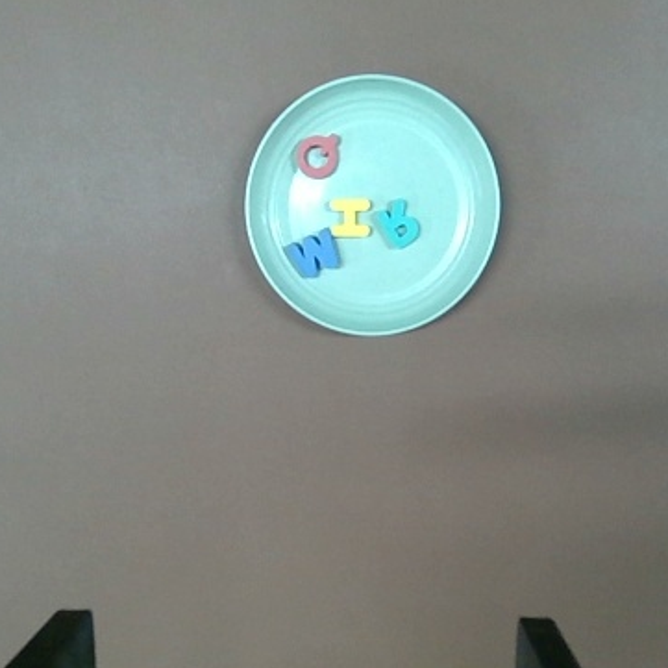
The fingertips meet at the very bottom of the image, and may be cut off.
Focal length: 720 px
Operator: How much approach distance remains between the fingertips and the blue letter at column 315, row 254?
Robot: Around 428 mm.
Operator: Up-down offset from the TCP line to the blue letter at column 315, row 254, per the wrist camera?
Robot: 128 mm up.
